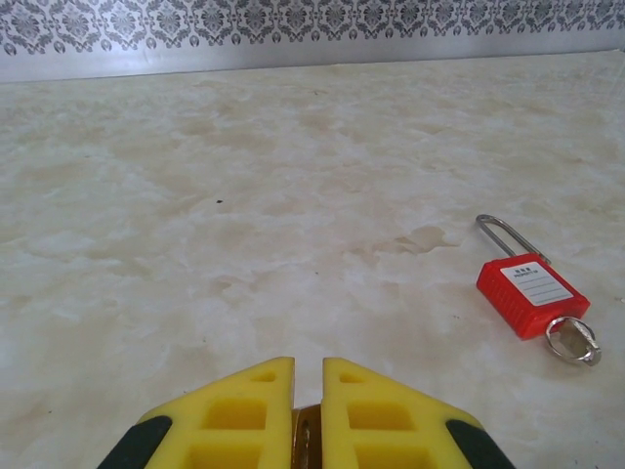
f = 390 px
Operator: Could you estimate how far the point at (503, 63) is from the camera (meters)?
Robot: 0.629 m
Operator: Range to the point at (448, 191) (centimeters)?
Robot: 33.1 cm
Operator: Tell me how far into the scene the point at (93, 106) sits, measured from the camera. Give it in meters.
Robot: 0.469 m
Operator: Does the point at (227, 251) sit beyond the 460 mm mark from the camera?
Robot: No
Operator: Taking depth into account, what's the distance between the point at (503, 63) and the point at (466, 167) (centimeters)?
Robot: 38.8 cm
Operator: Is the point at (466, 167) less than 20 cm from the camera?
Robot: No
